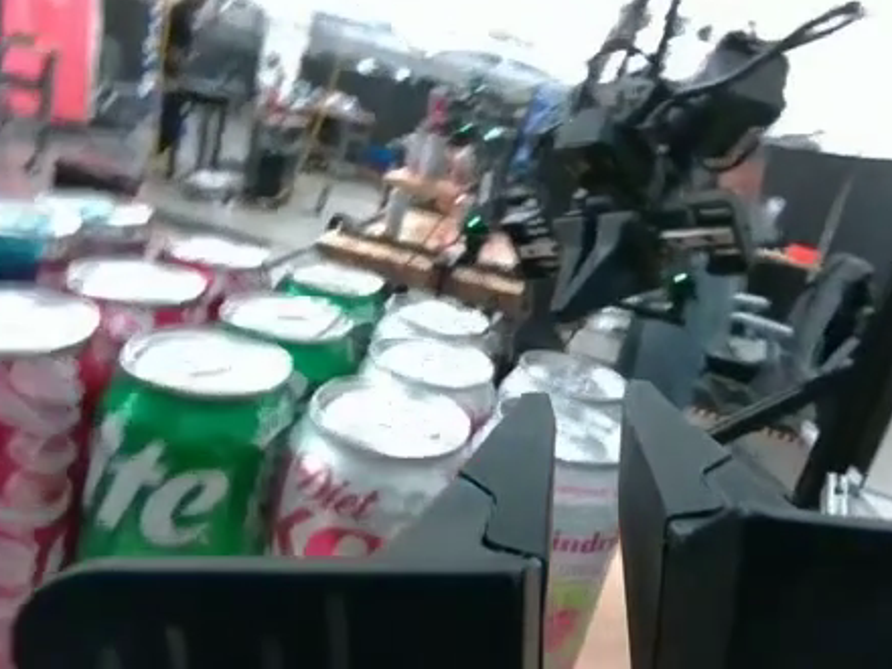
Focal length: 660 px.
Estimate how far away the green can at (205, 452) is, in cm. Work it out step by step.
Real size ≈ 5.5 cm
Edge pixels: (93, 435), (274, 463)
Size in the image = √((274 - 93)² + (463 - 435)²) = 183 px
Depth = focal length · real size / size in the image = 660 · 5.5 / 183 = 19.8 cm
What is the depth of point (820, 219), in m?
3.792
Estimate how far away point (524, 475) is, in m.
0.073
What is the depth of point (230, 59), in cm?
520.3
